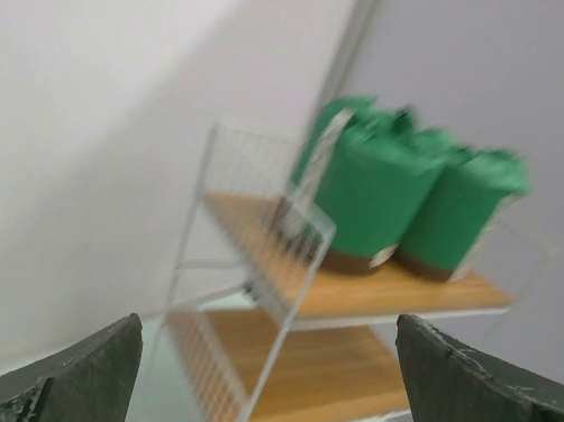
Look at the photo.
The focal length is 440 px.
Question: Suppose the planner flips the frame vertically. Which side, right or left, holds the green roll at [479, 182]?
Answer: right

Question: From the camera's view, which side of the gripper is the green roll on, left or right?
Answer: right

